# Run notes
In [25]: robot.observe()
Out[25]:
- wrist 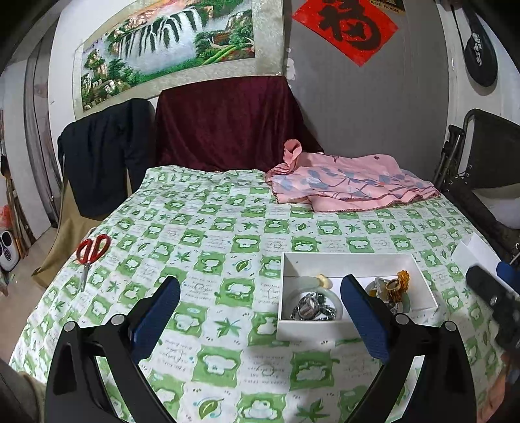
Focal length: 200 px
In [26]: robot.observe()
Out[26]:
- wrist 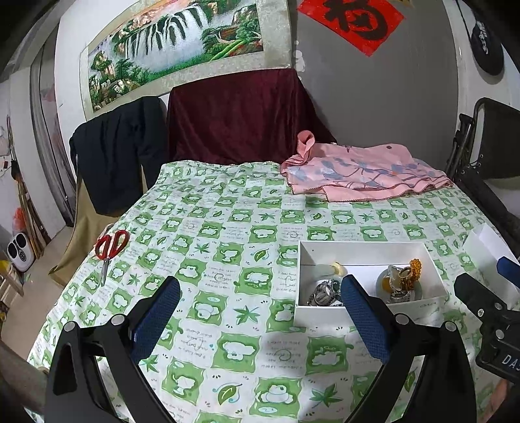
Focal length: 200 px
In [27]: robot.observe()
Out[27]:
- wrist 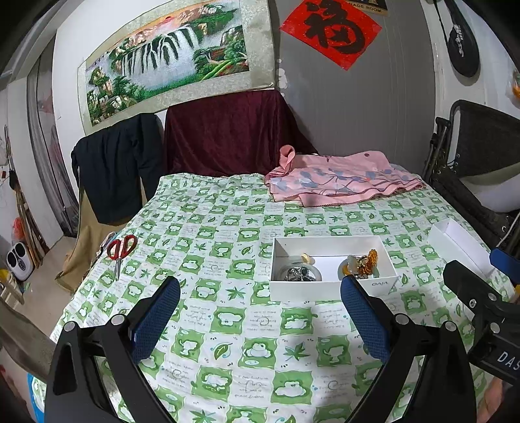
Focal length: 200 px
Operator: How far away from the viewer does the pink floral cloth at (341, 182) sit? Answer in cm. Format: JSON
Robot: {"value_cm": 53.9}
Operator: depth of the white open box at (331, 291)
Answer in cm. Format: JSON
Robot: {"value_cm": 25.2}
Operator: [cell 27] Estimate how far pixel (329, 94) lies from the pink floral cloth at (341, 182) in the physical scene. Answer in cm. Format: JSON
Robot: {"value_cm": 43.3}
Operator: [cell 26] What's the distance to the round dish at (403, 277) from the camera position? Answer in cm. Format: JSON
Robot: {"value_cm": 20.3}
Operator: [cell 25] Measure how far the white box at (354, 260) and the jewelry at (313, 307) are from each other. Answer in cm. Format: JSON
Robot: {"value_cm": 8.0}
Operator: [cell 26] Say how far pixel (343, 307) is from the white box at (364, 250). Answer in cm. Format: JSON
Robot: {"value_cm": 10.3}
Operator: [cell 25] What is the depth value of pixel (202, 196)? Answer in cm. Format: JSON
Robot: {"value_cm": 45.3}
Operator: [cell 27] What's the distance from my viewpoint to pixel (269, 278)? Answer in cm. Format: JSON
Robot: {"value_cm": 25.7}
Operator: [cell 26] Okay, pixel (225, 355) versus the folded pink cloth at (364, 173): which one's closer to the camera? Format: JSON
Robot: {"value": "pixel (225, 355)"}
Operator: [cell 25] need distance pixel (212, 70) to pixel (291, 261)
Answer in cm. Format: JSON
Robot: {"value_cm": 72.6}
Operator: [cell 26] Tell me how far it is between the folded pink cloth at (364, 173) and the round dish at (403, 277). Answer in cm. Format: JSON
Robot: {"value_cm": 32.5}
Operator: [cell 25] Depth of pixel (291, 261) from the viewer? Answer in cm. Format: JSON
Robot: {"value_cm": 24.3}
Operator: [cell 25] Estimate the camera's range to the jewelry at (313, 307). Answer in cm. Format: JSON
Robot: {"value_cm": 20.9}
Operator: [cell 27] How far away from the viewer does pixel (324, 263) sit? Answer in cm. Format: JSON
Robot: {"value_cm": 32.7}
